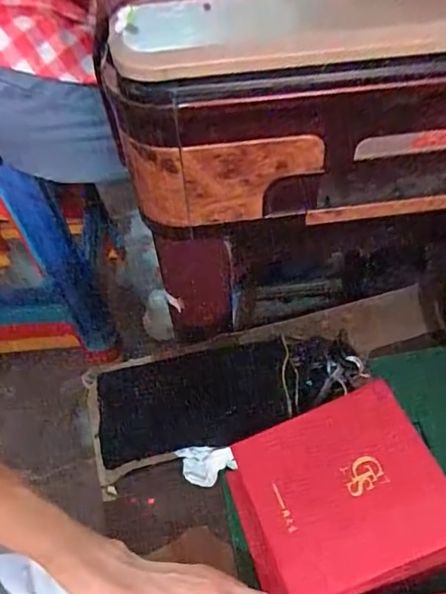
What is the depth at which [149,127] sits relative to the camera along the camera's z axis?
1.212 ft

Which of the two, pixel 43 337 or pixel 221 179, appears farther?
pixel 43 337

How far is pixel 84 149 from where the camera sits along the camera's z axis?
74.9 centimetres

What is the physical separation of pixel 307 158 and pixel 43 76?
0.398 m

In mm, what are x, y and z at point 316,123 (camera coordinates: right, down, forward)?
(63, -106, 375)

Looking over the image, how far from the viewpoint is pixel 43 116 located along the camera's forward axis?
2.266 feet

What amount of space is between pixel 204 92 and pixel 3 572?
1.395ft

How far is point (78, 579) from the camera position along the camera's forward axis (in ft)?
0.972

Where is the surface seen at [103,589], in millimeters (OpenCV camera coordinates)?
(-80, 194, 289)

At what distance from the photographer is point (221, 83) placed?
0.357 metres

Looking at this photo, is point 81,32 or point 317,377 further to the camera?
point 81,32

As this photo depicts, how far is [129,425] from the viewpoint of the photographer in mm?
468

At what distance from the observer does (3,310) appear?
979mm

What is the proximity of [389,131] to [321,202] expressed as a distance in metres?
0.069

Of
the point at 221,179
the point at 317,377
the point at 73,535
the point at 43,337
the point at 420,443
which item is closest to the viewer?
the point at 73,535

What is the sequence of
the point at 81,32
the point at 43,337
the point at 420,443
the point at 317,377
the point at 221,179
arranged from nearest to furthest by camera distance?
the point at 420,443
the point at 221,179
the point at 317,377
the point at 81,32
the point at 43,337

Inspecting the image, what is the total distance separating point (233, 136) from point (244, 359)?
20.2cm

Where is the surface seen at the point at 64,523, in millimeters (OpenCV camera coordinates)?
(-114, 164, 324)

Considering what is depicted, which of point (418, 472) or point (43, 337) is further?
point (43, 337)

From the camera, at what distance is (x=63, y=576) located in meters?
0.299

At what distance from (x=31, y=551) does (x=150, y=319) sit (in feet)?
2.538

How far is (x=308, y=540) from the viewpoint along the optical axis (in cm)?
33.2

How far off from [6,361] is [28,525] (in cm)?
77.2
